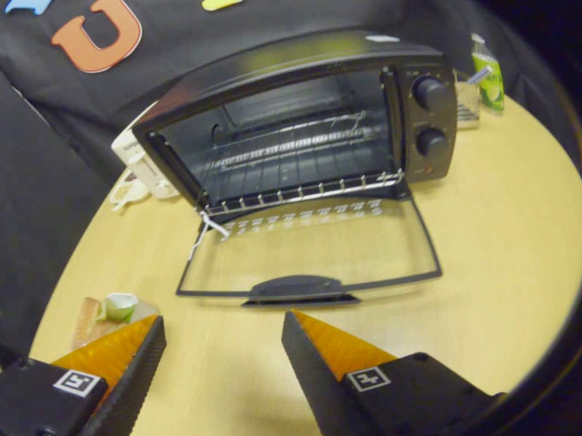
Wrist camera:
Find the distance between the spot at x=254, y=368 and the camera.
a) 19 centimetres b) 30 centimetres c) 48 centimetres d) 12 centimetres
a
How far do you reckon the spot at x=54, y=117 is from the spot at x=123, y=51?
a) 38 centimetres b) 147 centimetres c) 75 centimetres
a
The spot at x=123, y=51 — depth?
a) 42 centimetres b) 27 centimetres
a
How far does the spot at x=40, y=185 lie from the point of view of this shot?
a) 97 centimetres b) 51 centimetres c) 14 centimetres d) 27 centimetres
b
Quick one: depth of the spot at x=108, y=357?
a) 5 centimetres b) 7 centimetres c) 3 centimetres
b
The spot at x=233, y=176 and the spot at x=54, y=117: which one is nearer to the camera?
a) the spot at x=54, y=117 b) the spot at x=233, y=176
b
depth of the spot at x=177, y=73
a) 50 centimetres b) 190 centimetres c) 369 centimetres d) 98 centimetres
a
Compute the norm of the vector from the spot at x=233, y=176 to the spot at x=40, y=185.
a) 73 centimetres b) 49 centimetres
a
